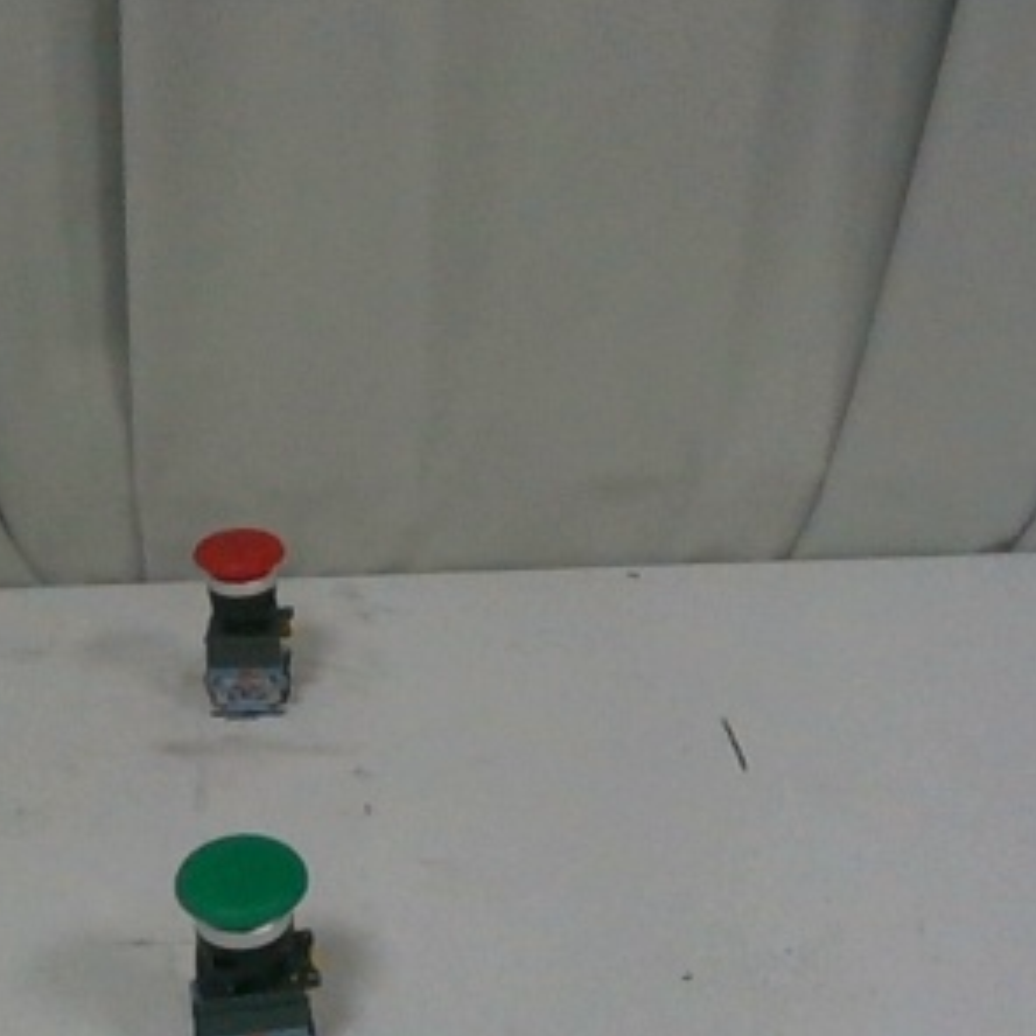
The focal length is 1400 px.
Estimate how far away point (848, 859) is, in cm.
52.0
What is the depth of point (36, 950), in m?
0.490
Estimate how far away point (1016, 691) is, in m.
0.616
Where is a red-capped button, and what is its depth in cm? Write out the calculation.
Position in the image: (239, 558)
Edge pixels: (194, 554), (285, 554)
Span in the image = 285 - 194 = 91 px
Physical span ~ 3.8 cm
Depth = focal length * physical span / span in the image = 1400 * 3.8 / 91 = 58.5 cm
